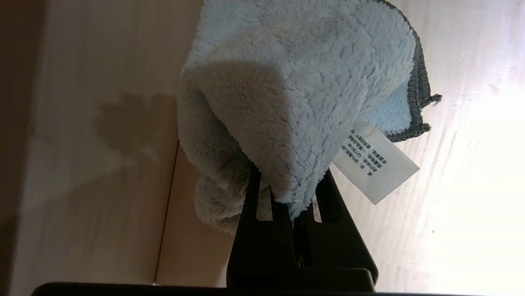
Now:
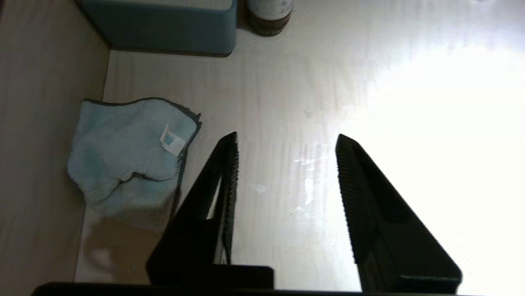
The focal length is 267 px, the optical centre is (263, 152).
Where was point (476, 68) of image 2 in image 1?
out of view
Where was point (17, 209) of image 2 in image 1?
[102, 204]
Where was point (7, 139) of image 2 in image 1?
[87, 108]
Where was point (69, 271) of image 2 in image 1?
[154, 250]
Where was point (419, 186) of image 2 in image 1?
out of view
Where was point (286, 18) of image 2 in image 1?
out of view
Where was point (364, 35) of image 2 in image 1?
out of view
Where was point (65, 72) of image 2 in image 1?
out of view
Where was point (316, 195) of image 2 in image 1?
[475, 213]
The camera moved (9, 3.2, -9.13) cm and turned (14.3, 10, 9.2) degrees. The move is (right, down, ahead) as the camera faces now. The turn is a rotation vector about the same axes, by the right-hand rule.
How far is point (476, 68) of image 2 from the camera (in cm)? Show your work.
In image 1: out of view, so can't triangulate
Depth ≈ 40.8 cm
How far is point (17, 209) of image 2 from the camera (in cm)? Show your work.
In image 1: (102, 204)
Lens distortion: small
With the camera's turn undone = (102, 204) rotated by (-14.3, -10, -9.2) degrees = (27, 329)
Shift in y = 329 - 209 = 120 px
Pixels from centre = 329 - 152 = 177 px
Depth = (focal length · move down - pixels from centre · move ahead) / shift = (267 · 3.2 - 177 · (-9.13)) / 120 = (854.4 - (-1616.01)) / 120 = 2470.41 / 120 = 20.6 cm
